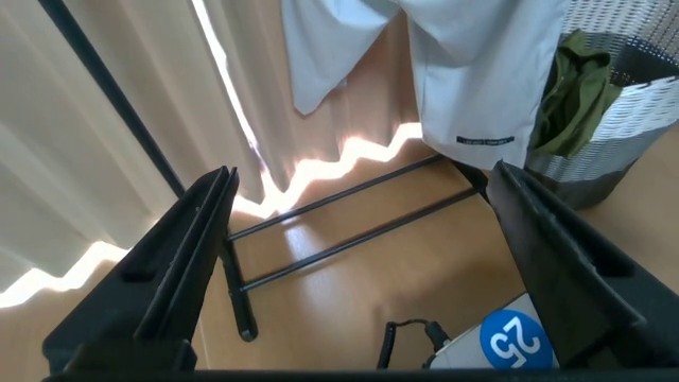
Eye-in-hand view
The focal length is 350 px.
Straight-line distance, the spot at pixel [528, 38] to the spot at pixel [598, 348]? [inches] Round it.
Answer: 22 in.
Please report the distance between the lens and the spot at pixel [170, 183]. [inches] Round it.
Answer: 27 in.
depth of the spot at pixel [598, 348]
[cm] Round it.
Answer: 10 cm.
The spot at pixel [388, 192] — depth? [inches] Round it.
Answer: 41 in.
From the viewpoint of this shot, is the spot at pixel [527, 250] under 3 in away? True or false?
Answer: False.
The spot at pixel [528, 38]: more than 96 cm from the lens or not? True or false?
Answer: False.
